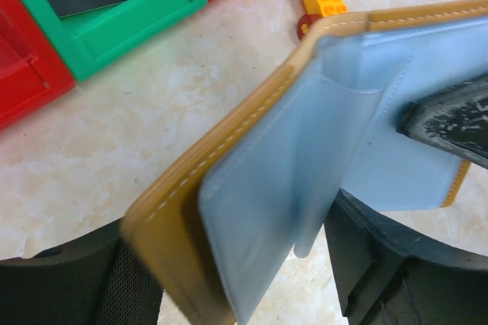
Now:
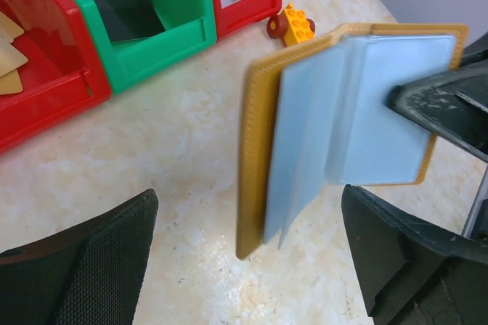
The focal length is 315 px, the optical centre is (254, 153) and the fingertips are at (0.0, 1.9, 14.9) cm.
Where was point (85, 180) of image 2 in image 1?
[57, 183]
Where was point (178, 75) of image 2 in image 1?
[165, 46]
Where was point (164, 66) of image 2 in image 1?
[143, 39]
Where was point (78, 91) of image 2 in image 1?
[29, 83]
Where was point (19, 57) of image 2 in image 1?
out of view
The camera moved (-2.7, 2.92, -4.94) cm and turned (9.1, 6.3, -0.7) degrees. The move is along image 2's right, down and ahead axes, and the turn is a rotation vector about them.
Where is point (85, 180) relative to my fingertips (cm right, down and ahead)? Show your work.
Same point in image 1: (57, 183)
Lens distortion: small
With the camera's turn undone = (57, 183) rotated by (-9.1, -6.3, 0.7) degrees = (-3, 236)
Parallax in x = -3 - 85 = -88 px
Pixels from centre = -3 - 254 = -257 px
Depth = (focal length * move right - pixels from centre * move ahead) / parallax = (315 * (-2.7) - (-257) * (-4.94)) / (-88) = (-850.5 - 1269.58) / (-88) = -2120.08 / (-88) = 24.1 cm
Right of the camera ~ -13.1 cm
Down from the camera ~ 2.1 cm
Offset = (right, down, depth) - fingertips = (-13.1, 2.1, 24.1) - (0.0, 1.9, 14.9) = (-13.1, 0.2, 9.2) cm
If I closed now, would that point be between the fingertips? no
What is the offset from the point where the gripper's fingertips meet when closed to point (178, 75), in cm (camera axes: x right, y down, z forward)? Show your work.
Same point in image 1: (165, 46)
Lens distortion: small
With the camera's turn undone = (165, 46) rotated by (-9.1, -6.3, 0.7) degrees = (132, 95)
Parallax in x = 132 - 178 = -46 px
Pixels from centre = 132 - 254 = -122 px
Depth = (focal length * move right - pixels from centre * move ahead) / parallax = (315 * (-2.7) - (-122) * (-4.94)) / (-46) = (-850.5 - 602.68) / (-46) = -1453.18 / (-46) = 31.6 cm
Right of the camera = (x - centre x) * depth / focal length = (178 - 254) * 31.6 / 315 = -7.6 cm
Down from the camera = (y - centre y) * depth / focal length = (75 - 153) * 31.6 / 315 = -7.8 cm
Offset = (right, down, depth) - fingertips = (-7.6, -7.8, 31.6) - (0.0, 1.9, 14.9) = (-7.6, -9.7, 16.7) cm
If I closed now, would that point be between the fingertips? no
